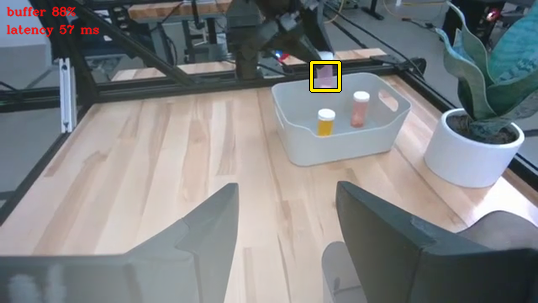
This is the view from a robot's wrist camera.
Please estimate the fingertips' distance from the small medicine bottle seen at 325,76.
342 mm
